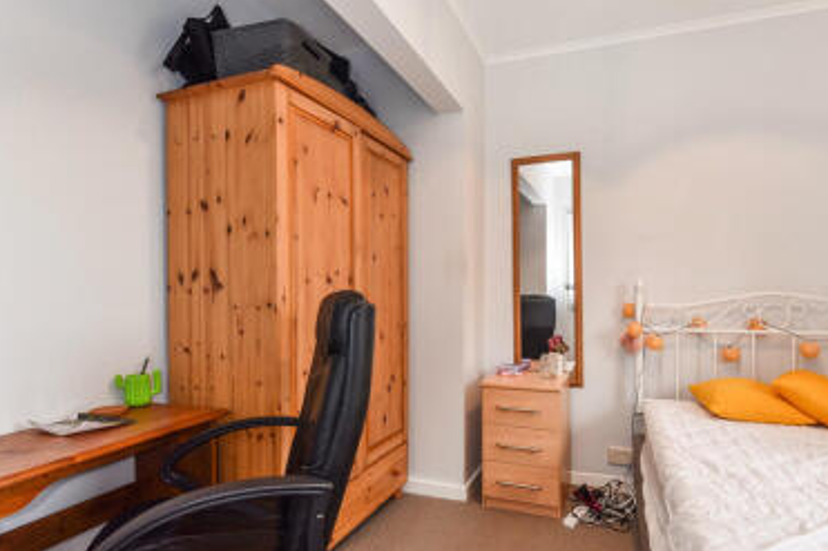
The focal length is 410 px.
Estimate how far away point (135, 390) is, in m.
1.588
